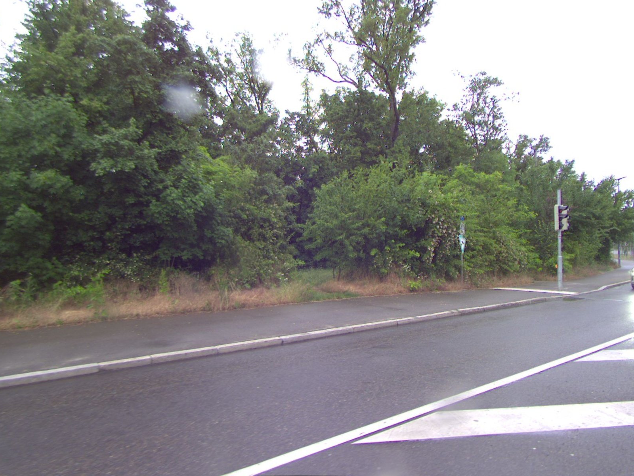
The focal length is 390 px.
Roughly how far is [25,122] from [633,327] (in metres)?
13.8

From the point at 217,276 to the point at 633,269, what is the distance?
16.6 metres

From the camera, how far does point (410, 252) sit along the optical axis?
1520cm

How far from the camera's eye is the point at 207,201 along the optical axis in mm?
11344

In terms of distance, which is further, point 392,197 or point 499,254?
point 499,254

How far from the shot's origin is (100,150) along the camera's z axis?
9.93 m

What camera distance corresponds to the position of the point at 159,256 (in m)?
12.1

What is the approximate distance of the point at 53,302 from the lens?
359 inches

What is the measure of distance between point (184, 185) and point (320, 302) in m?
4.95

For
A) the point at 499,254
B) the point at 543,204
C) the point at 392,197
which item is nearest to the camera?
the point at 392,197

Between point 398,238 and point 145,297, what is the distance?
9.12m

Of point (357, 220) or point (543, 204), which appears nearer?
point (357, 220)

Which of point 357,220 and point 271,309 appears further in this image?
point 357,220

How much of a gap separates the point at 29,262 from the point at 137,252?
2.91 metres

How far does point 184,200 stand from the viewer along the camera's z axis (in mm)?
10611

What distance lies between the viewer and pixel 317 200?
15.6 m

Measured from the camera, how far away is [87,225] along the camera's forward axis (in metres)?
11.0

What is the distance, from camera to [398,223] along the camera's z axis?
604 inches

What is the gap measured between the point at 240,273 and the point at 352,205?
4.87 meters

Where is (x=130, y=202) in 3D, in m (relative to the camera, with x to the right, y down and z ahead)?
(-5.45, -1.00, 11.25)

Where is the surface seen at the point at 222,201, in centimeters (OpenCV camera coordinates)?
(-308, -113, 1259)

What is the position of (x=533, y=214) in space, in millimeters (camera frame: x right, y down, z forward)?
(11970, -1222, 22013)

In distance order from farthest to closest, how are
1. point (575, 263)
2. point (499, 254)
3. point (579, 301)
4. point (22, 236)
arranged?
1. point (575, 263)
2. point (499, 254)
3. point (579, 301)
4. point (22, 236)
